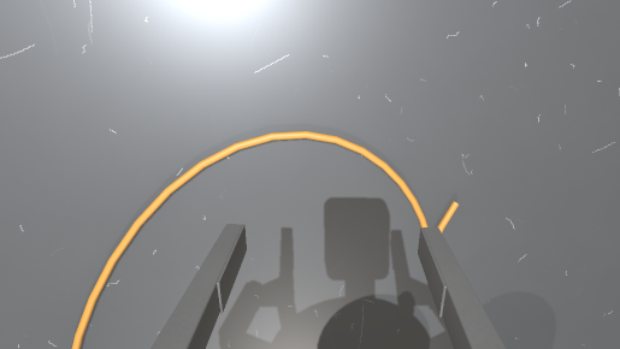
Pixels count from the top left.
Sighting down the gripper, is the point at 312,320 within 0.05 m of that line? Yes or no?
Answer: no
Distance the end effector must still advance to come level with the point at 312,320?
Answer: 0.087 m along the approach axis.
